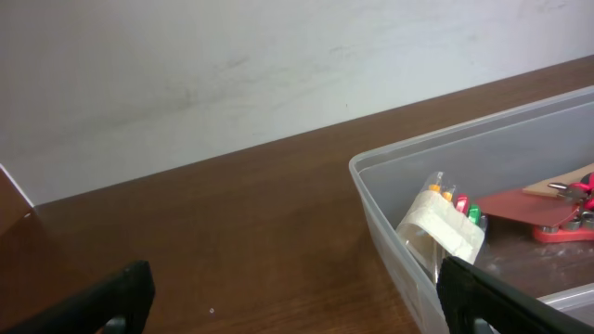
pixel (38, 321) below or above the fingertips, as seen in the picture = Below.
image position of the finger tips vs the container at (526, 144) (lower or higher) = Lower.
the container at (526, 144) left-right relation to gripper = Right.
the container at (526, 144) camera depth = 31.6 centimeters.
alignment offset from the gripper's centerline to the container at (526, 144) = 24.2 centimeters right, 4.4 centimeters down.
